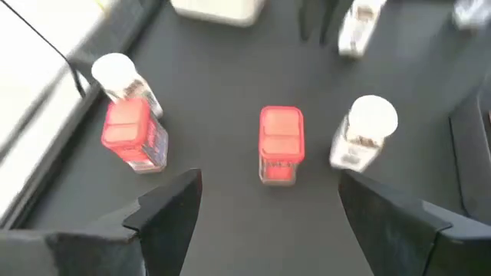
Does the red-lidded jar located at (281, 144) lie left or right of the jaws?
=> right
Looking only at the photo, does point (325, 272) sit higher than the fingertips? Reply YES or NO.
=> NO.
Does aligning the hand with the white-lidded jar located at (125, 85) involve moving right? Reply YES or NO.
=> NO.
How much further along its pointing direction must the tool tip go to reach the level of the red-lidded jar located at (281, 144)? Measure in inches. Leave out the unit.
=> 6.0
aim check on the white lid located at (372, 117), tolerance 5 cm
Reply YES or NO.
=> NO.
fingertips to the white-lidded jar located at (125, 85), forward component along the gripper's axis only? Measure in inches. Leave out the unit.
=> 8.2
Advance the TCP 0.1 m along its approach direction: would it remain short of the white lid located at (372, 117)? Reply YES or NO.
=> YES.
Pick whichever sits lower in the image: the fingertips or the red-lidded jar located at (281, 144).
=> The fingertips.
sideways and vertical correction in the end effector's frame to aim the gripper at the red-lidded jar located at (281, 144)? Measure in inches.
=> 1.0 right; 1.5 down
